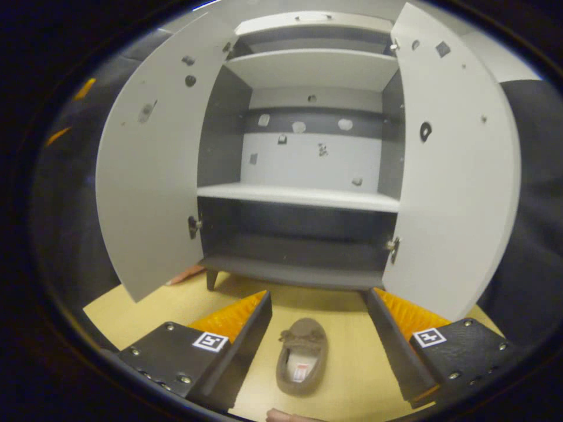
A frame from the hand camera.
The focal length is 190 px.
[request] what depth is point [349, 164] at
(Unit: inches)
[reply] about 23.5 in
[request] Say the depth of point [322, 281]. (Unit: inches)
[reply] about 14.0 in
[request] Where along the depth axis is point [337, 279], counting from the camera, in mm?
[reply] about 357 mm
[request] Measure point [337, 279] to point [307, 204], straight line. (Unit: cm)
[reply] about 19.1 cm
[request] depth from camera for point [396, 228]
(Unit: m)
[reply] about 0.325 m
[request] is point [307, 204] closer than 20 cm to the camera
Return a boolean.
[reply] false
